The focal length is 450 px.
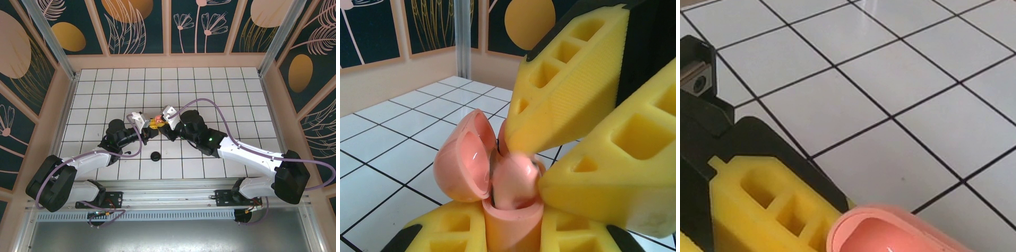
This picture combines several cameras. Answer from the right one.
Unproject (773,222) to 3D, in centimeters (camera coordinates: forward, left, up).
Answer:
(11.2, 1.9, -2.4)

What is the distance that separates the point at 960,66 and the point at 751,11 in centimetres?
27.3

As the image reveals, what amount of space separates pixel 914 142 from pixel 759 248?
33.7 centimetres

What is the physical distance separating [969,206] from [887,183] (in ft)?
0.24

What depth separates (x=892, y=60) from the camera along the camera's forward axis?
20.82 inches

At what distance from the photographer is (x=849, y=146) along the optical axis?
1.405ft

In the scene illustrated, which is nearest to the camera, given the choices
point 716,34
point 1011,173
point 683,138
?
point 683,138

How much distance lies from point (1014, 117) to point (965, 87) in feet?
0.20

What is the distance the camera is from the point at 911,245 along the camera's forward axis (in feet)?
0.33

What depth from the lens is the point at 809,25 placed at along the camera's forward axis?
0.57 m

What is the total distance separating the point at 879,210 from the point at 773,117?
35.8cm

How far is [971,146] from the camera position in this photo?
439mm

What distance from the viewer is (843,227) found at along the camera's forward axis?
10.3 centimetres

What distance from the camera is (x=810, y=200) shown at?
0.381ft

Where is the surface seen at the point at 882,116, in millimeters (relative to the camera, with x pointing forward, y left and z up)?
(461, -35, 9)

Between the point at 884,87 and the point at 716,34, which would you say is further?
the point at 716,34

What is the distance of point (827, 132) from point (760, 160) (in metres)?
0.32

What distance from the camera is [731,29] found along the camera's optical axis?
1.820ft

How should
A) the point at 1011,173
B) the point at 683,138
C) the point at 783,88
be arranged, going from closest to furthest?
the point at 683,138, the point at 1011,173, the point at 783,88

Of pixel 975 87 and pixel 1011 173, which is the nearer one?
pixel 1011 173

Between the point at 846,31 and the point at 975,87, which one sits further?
the point at 846,31

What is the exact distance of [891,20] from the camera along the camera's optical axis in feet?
1.93

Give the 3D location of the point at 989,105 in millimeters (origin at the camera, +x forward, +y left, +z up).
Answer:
(482, -150, 21)
